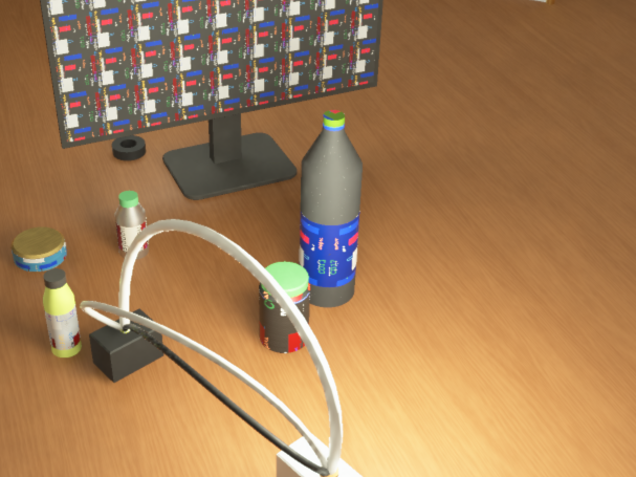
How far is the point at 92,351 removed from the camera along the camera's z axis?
1.356m

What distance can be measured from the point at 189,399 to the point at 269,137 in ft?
2.289

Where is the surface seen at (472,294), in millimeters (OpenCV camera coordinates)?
(241, 87, 1526)

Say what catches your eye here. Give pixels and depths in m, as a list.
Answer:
- monitor [205,57]: 1.652 m
- jar [272,316]: 1.359 m
- can [39,250]: 1.528 m

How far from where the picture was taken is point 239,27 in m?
1.648

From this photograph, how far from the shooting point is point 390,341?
143.3cm

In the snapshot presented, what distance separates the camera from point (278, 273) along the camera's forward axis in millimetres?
1362

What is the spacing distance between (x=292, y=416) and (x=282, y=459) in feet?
0.272

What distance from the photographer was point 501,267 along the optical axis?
1.583m

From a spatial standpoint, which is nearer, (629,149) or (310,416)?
(310,416)

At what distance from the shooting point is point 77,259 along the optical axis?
1568mm

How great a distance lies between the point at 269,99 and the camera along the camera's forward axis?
1756 mm

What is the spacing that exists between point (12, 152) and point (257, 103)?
0.487 metres

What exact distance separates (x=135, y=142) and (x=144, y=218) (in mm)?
341

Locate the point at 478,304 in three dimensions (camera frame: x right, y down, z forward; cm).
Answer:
(24.7, 10.2, 150.6)

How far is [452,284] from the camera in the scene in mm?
1544
